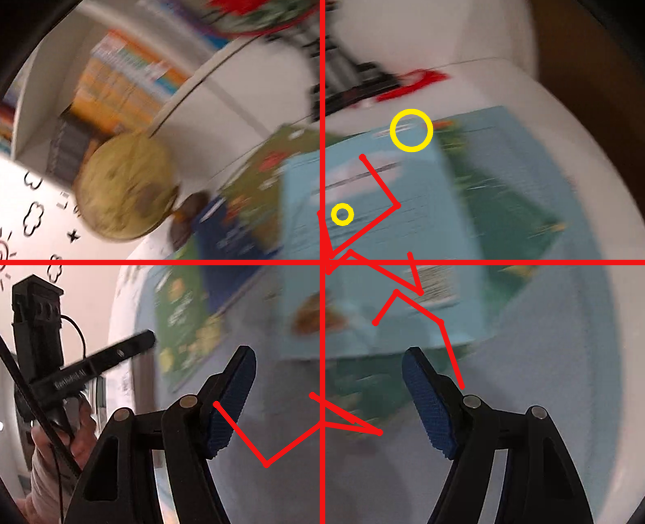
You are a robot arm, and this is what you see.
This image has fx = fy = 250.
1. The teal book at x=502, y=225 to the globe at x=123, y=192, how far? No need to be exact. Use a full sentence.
A straight line from the teal book at x=502, y=225 to the globe at x=123, y=192 would be 457 mm long.
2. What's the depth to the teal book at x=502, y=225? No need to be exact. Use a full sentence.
The teal book at x=502, y=225 is at a depth of 157 mm.
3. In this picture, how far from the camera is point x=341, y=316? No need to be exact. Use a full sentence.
The estimated depth of point x=341, y=316 from the camera is 202 mm.
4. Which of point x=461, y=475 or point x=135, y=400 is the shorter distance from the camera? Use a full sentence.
Of point x=461, y=475 and point x=135, y=400, the shallower in depth is point x=461, y=475.
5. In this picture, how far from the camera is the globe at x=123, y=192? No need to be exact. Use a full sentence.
Looking through the camera, the globe at x=123, y=192 is about 280 mm away.
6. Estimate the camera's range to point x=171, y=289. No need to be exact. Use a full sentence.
The depth of point x=171, y=289 is 390 mm.
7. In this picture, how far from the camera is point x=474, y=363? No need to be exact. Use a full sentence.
In this image, the depth of point x=474, y=363 is roughly 142 mm.
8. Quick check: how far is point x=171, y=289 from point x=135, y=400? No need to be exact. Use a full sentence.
Going straight from point x=171, y=289 to point x=135, y=400 covers 213 mm.
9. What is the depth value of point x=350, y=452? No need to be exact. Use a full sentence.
The camera sees point x=350, y=452 at a depth of 157 mm.
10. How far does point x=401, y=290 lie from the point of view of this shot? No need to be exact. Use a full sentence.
The range from the camera to point x=401, y=290 is 183 mm.
